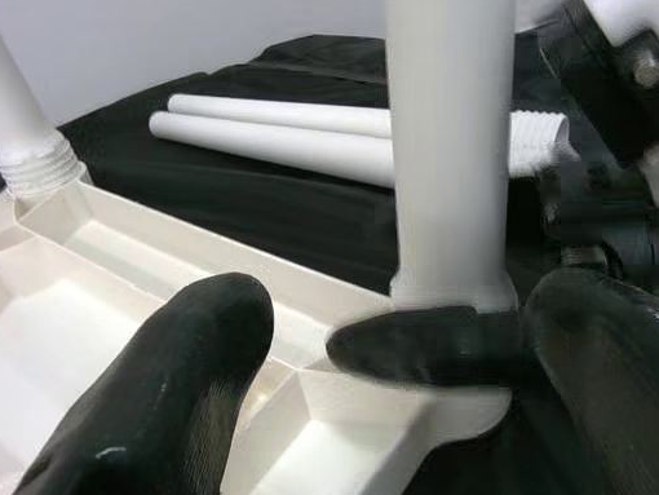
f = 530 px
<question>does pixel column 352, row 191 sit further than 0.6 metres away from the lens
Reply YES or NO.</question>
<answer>NO.</answer>
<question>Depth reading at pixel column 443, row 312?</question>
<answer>Pixel column 443, row 312 sits about 0.154 metres away.</answer>
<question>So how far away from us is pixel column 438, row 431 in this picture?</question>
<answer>Maybe 0.191 metres.</answer>
